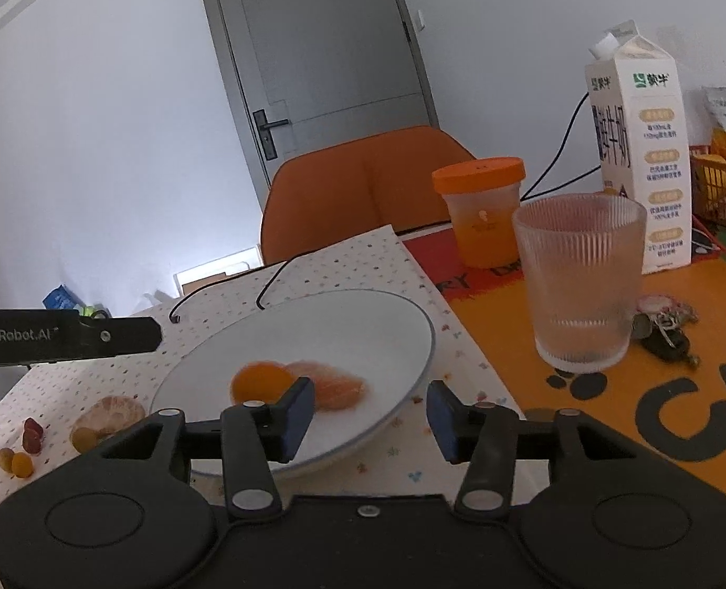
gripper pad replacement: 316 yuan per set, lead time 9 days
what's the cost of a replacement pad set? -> 316 yuan per set
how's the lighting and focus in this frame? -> Indoor light is a bit dim but usable, and most of the scene is reasonably clear with slight softness and noise.
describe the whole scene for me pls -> Black gripper jaws sit at the bottom of the frame, in front of a table with a white plate holding an orange round item and a pinkish item. To the right are a ribbed clear glass, a tub with an orange lid, a tall carton and some keys on a colorful mat. An orange chair back and a grey door are behind the table.
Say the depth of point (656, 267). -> It's roughly 288mm from the lens.
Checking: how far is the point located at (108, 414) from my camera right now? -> Approximately 291mm.
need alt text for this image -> A black gripper faces a tabletop with a tilted white plate, a ribbed clear glass, an orange-lidded container and a milk carton.
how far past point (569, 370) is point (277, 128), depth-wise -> That's about 1360mm.
